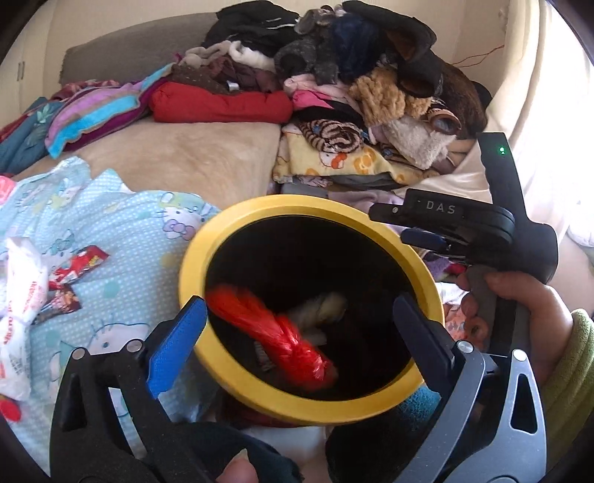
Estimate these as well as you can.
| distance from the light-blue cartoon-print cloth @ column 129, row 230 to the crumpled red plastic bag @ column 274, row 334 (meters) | 0.21 |
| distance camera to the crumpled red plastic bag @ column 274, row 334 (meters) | 0.19 |
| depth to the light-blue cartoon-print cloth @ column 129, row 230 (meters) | 0.22 |
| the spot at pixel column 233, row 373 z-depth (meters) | 0.13 |
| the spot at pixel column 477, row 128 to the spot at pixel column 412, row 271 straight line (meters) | 0.79 |
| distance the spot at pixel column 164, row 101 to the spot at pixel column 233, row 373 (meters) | 0.79 |
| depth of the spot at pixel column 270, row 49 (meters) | 0.65 |
